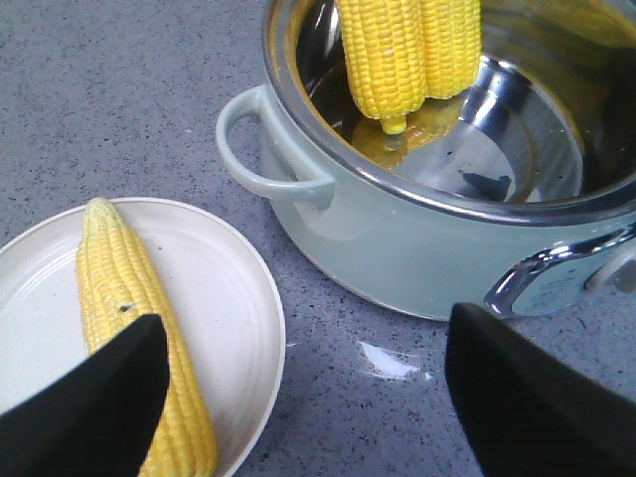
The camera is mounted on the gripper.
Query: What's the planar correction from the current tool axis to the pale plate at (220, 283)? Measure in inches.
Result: 2.1 in left, then 3.4 in down
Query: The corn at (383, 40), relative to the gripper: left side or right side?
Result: right
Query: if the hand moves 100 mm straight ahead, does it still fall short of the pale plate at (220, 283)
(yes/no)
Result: yes
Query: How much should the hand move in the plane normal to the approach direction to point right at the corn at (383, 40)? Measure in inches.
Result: 1.9 in right, then 2.4 in up
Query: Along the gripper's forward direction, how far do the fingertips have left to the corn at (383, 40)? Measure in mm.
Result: around 208 mm
